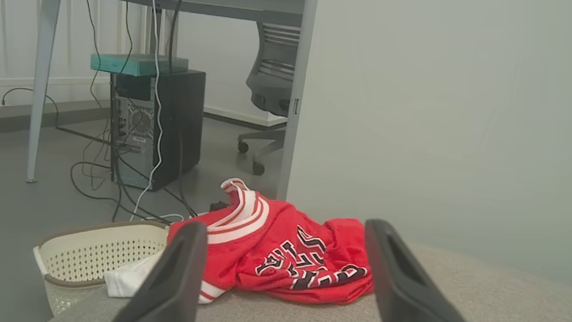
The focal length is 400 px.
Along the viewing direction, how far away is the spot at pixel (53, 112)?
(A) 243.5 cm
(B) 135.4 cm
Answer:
(A)
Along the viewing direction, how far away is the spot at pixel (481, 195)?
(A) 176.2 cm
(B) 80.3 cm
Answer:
(B)
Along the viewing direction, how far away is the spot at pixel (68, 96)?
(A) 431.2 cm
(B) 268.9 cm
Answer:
(B)
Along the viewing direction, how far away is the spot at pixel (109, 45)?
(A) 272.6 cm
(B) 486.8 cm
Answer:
(A)
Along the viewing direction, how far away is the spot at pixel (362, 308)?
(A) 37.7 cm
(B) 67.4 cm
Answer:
(A)
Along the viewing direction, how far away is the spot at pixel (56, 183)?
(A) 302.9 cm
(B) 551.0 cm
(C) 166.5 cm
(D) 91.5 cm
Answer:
(C)
